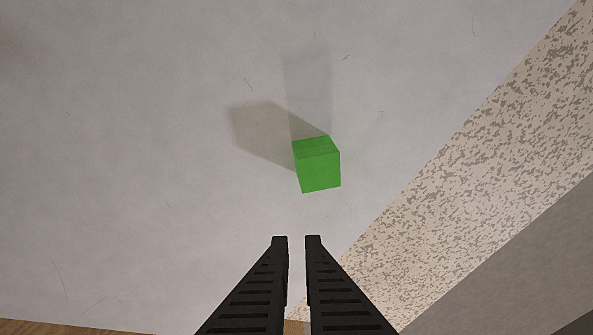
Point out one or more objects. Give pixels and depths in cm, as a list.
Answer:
- cube (317, 163): 17.0 cm

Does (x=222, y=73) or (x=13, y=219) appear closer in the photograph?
(x=222, y=73)

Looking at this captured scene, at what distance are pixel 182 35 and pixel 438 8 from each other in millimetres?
160

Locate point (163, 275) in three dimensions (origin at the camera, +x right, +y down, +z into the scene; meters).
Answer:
(-0.132, 0.107, 0.245)

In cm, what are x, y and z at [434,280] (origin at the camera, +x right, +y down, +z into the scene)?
(18.4, 15.1, 33.0)

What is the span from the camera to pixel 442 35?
16.7cm

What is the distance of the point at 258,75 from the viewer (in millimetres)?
162

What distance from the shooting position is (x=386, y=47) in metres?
0.165

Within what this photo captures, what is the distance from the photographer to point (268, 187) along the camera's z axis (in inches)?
8.24

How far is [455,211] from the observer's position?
0.264 meters

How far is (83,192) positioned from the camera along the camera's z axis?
0.186 meters

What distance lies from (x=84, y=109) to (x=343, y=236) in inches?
9.28

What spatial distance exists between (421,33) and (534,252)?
2730 mm

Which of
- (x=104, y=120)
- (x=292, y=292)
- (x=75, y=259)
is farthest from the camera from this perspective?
(x=292, y=292)

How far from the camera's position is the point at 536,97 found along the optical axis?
0.672ft

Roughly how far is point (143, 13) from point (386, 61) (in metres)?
0.151

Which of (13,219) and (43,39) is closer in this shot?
(43,39)

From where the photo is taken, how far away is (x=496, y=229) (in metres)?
0.293
